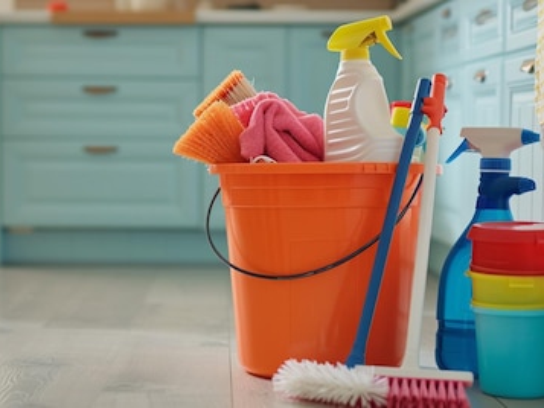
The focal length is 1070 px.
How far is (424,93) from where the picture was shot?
5.34ft

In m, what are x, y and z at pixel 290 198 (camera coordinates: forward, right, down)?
(1.68, 0.03, -0.01)

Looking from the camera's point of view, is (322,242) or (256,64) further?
(256,64)

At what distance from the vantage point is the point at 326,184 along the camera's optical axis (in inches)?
65.7

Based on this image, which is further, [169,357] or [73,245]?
[73,245]

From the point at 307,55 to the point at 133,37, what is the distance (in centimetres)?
60

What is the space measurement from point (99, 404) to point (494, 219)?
2.32 ft

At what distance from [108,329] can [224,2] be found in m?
2.23

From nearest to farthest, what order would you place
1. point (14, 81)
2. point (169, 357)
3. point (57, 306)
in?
point (169, 357) < point (57, 306) < point (14, 81)

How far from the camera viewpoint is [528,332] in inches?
63.7

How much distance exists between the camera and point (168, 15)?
11.8ft

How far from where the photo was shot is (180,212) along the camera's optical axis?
12.1 feet

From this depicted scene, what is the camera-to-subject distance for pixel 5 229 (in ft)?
12.2

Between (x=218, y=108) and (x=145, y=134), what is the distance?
1.97 metres

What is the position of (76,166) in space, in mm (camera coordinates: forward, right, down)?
(3656, -671, -128)

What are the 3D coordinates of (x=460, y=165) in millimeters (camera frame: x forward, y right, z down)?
(2837, 495, -102)

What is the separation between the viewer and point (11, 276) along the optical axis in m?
3.31

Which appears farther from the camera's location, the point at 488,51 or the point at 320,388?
the point at 488,51

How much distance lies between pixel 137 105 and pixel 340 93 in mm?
2025

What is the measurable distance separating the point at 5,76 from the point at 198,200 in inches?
30.8

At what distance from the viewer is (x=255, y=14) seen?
3.66 m

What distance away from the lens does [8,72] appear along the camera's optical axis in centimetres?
361

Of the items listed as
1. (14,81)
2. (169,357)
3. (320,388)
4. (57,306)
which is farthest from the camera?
(14,81)
